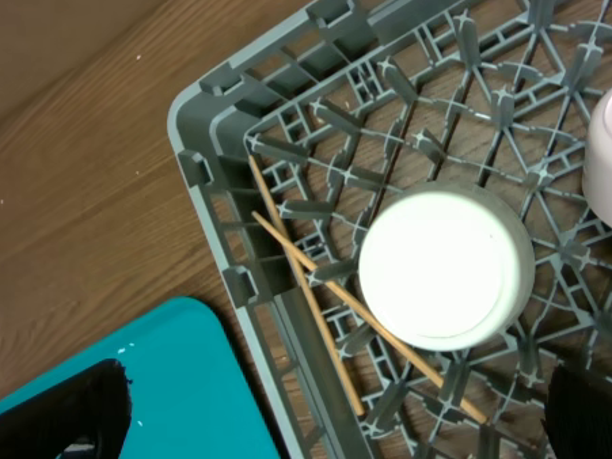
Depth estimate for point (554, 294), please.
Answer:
0.305m
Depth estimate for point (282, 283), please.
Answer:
0.373m
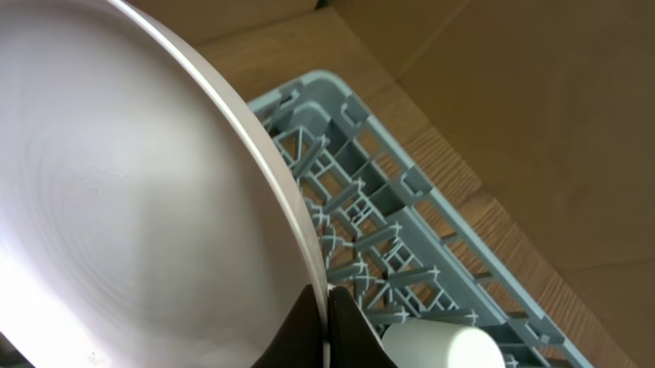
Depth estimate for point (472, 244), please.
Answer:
0.309m
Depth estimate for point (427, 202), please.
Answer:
0.346m
